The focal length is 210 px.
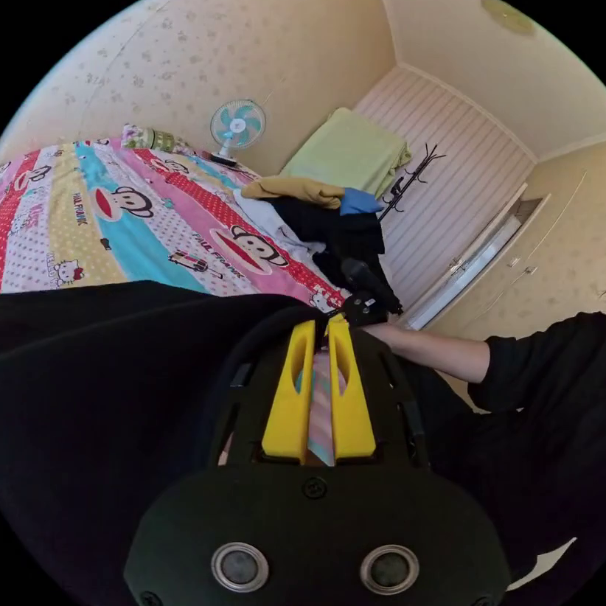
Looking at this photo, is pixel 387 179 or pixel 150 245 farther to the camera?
pixel 387 179

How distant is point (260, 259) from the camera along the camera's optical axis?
0.561 metres

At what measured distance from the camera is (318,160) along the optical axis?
6.700ft

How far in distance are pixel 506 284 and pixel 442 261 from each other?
1.096 meters

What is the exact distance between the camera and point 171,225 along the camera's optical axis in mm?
462

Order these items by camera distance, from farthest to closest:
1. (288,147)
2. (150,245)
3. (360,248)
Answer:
1. (288,147)
2. (360,248)
3. (150,245)

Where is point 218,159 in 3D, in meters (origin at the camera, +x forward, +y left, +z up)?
(1.276, 0.631, 1.049)

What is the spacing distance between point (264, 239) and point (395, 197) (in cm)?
200.2

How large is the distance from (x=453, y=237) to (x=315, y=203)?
2070 mm

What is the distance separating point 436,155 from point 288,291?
2603mm

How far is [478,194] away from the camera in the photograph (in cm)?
166.3

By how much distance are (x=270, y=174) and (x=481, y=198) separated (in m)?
2.377

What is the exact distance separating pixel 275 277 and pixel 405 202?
2.244m

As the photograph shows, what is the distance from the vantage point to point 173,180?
67.8 centimetres

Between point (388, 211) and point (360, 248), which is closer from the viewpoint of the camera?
point (360, 248)

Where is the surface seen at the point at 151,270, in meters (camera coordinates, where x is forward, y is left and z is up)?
(0.327, 0.277, 0.064)

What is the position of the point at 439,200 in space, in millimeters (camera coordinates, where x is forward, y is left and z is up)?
(1893, -1497, 1207)

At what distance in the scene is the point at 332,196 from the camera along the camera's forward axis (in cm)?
75.4

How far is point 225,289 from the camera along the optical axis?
405 mm

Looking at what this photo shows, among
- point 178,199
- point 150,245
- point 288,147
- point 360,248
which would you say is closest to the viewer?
point 150,245

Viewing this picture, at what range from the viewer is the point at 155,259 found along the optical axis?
0.355 m

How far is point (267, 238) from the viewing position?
0.680 meters
